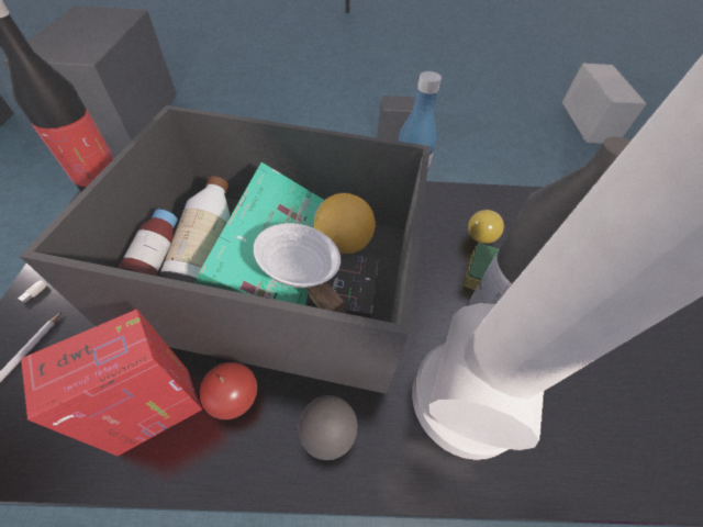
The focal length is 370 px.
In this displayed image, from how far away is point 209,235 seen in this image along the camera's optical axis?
505 millimetres

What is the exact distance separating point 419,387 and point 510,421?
130 millimetres

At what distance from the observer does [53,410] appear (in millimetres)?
303

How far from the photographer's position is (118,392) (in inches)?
13.17

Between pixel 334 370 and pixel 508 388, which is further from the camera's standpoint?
pixel 334 370

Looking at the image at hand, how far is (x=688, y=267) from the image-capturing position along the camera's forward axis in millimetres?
174

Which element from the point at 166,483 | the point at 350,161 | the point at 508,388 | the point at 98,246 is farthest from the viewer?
the point at 350,161

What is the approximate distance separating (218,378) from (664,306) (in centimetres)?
40.4

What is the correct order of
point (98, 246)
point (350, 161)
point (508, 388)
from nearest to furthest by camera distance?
point (508, 388) → point (98, 246) → point (350, 161)

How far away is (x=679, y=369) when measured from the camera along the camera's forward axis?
513mm

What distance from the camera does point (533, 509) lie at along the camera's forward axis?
0.404 metres

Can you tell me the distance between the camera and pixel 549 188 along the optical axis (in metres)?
0.343

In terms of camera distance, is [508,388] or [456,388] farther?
[456,388]

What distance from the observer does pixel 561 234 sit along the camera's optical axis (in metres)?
0.233

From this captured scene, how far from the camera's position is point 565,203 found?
323 millimetres

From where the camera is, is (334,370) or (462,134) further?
(462,134)

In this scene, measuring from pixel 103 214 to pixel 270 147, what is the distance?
24.5 centimetres

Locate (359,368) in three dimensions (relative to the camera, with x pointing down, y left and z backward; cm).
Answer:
(12.2, -1.0, -42.6)

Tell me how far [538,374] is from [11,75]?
2.384 feet

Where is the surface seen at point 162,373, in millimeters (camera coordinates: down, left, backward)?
(106, 182, -352)

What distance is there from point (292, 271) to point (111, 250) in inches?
10.13

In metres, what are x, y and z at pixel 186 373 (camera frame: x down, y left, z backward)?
(0.138, 0.207, -0.459)

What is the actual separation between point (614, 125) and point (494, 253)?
188.4cm
